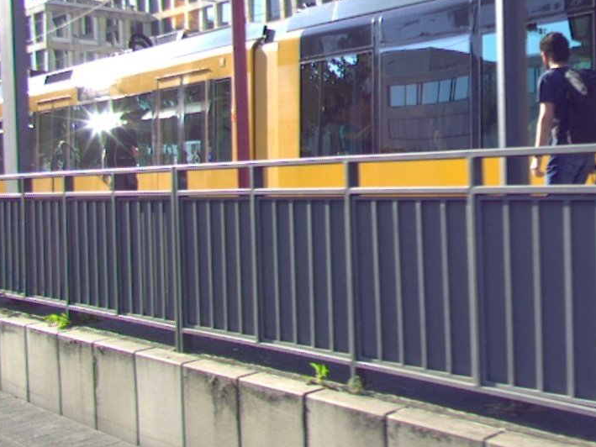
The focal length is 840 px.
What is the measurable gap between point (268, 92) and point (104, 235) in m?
7.10

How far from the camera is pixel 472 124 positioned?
8.88 m

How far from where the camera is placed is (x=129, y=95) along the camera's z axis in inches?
606

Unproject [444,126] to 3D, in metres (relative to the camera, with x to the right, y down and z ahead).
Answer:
(1.69, -1.09, 9.57)

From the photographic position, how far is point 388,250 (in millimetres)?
3329

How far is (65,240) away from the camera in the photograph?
573cm

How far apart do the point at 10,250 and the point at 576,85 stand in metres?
4.14

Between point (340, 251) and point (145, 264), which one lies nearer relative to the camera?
point (340, 251)

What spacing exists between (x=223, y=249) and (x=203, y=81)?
952 centimetres

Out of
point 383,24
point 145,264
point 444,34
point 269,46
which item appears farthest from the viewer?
point 269,46

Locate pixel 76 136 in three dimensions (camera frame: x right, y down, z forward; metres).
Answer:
(-4.10, -1.66, 17.44)

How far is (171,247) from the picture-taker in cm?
470

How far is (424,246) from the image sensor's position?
10.3ft

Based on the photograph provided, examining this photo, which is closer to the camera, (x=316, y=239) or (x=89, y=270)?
(x=316, y=239)

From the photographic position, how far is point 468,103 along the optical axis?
8.95 m

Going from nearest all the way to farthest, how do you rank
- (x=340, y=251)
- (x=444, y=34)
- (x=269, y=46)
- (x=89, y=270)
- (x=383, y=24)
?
(x=340, y=251) → (x=89, y=270) → (x=444, y=34) → (x=383, y=24) → (x=269, y=46)

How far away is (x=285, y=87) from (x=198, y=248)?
24.7 feet

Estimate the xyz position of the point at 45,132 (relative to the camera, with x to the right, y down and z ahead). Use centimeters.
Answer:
(-506, -189, 1901)

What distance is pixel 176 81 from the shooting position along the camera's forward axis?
14.2 m

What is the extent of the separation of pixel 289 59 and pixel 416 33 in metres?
2.53

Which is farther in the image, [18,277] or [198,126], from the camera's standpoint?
[198,126]

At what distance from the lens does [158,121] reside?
1480 cm

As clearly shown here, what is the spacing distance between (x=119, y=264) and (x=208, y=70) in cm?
850
